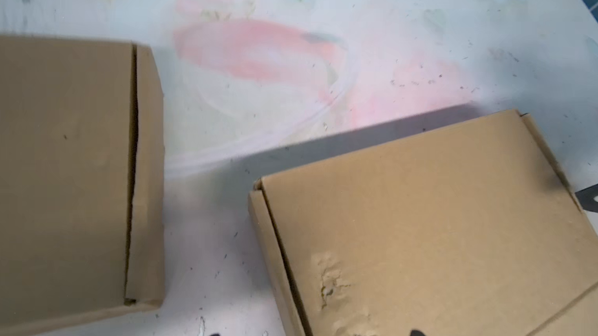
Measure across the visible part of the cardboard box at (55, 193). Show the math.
Real size ≈ 16.2 cm
Edges: (55, 39), (55, 327)
Size in pixels = 327 - 39 = 288 px
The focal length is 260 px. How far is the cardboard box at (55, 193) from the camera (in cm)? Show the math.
Distance from the camera = focal length × real size / size in pixels = 260 × 16.2 / 288 = 14.6 cm
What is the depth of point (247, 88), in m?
0.256
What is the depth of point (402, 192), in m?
0.201
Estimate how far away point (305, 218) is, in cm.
17.6
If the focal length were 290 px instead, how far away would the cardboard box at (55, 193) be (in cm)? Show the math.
Distance from the camera = focal length × real size / size in pixels = 290 × 16.2 / 288 = 16.3 cm
